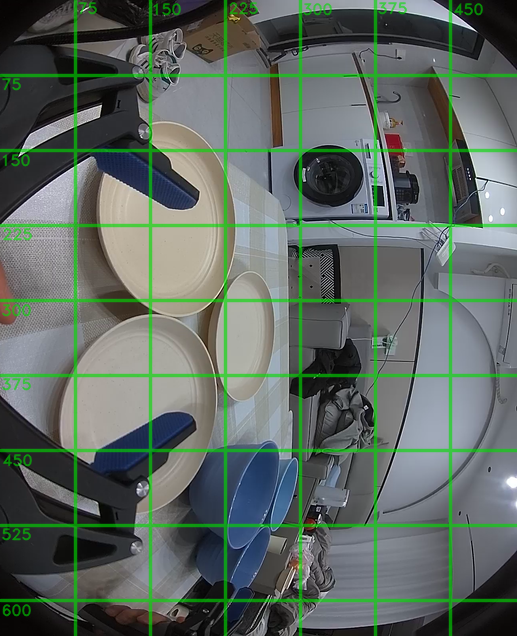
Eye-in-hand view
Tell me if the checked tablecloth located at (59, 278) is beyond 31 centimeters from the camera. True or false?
False
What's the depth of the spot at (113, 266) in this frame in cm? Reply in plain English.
That's 15.4 centimeters.
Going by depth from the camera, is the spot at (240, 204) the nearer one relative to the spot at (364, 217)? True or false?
True
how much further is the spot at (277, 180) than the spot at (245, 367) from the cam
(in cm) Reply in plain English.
by 133.7 centimeters
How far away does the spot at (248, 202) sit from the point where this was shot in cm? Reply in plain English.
Roughly 42.7 centimeters from the viewpoint.
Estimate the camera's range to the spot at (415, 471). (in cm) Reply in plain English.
About 200.8 centimeters.
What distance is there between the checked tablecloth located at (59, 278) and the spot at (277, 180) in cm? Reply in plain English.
My estimate is 195.0 centimeters.
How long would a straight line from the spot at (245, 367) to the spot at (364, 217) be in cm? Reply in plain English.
Looks like 162.7 centimeters.
